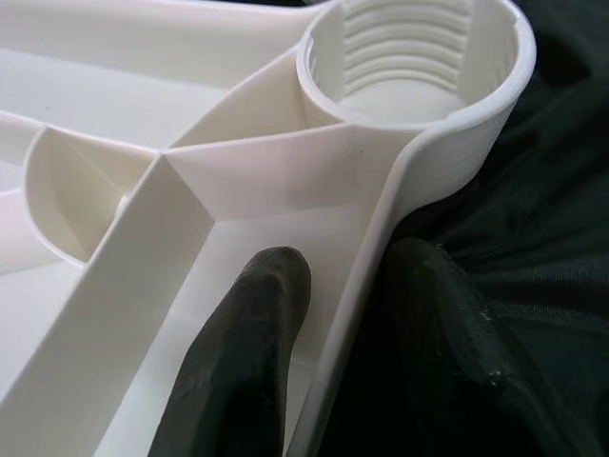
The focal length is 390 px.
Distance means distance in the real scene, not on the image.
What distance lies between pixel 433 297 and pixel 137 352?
0.083 m

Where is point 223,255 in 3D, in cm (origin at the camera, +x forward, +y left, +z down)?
(11.9, 2.6, 0.9)

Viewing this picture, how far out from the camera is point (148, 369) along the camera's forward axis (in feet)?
0.355

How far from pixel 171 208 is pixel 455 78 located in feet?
0.322

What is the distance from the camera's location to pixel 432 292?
6.7cm

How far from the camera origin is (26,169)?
0.370 feet

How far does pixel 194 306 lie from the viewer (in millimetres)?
116

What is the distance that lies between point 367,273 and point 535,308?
49mm

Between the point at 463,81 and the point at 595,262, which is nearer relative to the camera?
the point at 595,262

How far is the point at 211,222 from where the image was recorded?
4.93 inches

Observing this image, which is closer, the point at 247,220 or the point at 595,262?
the point at 595,262

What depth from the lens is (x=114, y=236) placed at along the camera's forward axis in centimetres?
9.7

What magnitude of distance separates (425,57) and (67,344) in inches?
5.12

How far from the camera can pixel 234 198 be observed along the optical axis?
0.115 meters

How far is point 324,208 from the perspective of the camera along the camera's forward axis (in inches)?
4.44

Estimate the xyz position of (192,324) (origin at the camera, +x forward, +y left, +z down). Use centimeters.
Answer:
(11.4, 3.4, 2.8)

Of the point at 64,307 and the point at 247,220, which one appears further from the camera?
the point at 247,220

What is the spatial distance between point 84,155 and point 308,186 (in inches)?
3.03

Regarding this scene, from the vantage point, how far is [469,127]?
8.2 cm

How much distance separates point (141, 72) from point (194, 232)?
0.290 feet

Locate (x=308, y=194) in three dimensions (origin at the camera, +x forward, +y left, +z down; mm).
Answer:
(109, 0, -9)
